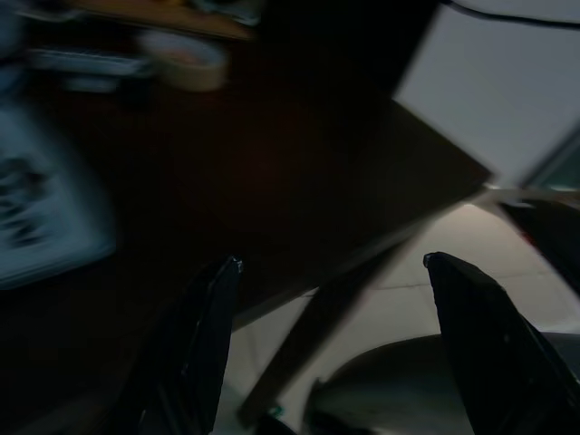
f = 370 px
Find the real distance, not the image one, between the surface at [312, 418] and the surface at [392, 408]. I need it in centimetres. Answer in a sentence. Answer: The estimated distance from the surface at [392, 408] to the surface at [312, 418] is 17.3 centimetres.
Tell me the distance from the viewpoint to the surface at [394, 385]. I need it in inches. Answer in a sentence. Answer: The surface at [394, 385] has a depth from the camera of 13.6 inches.
